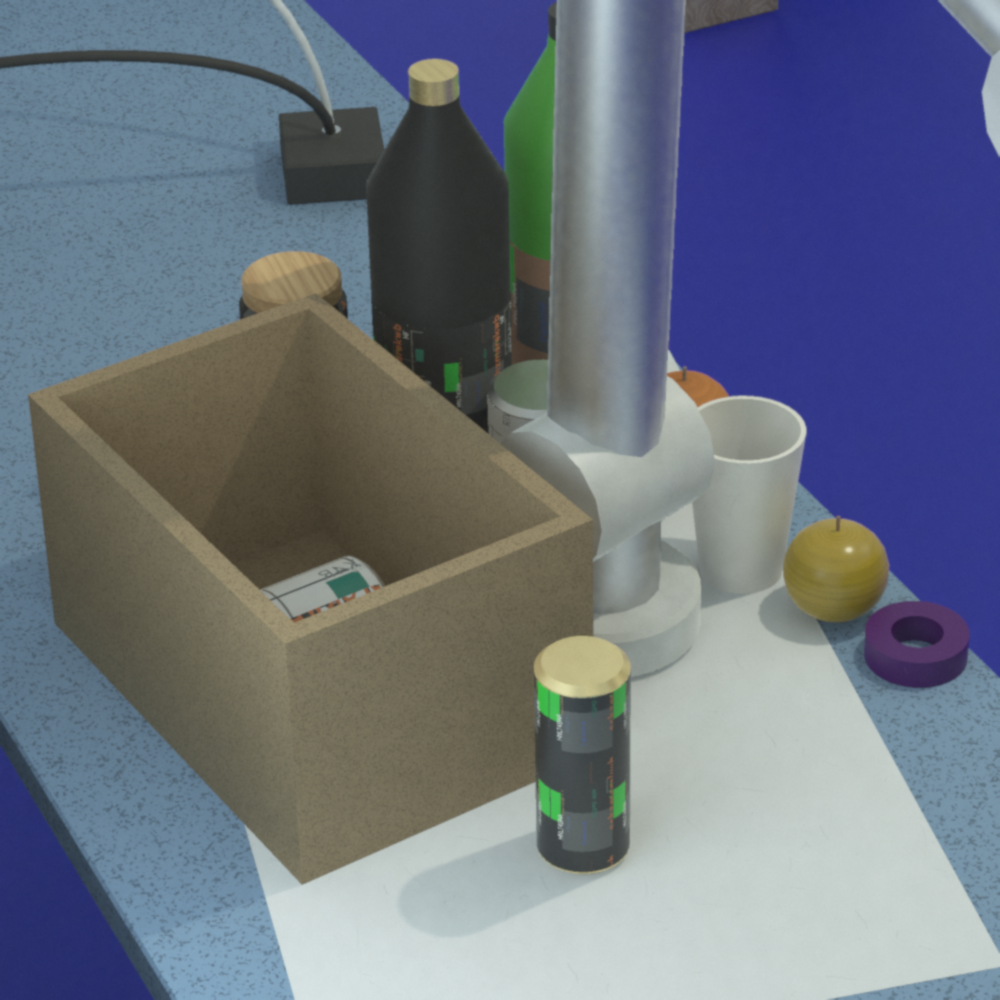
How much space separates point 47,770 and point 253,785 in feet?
0.486

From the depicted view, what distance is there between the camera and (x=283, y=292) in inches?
84.19

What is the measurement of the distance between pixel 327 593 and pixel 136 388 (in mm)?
174

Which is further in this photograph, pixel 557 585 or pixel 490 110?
pixel 490 110

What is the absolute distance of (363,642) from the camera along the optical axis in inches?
72.16

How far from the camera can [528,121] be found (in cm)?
211.6

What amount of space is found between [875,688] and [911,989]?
26.4 cm

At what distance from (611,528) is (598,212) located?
0.662 ft

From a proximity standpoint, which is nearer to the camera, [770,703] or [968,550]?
[770,703]

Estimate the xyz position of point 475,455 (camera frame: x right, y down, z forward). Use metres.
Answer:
(-0.014, -0.026, 1.956)

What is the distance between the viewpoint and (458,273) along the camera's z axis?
6.780 feet

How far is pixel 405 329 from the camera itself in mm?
2094

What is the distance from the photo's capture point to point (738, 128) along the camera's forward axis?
400.6cm

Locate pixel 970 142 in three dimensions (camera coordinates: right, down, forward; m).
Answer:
(0.553, -0.420, 3.968)

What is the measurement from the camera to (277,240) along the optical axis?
2.489m

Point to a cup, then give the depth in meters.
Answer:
(748, 492), 2.061 meters

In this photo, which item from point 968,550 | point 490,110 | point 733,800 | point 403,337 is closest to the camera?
point 733,800

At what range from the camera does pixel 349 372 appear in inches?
81.20
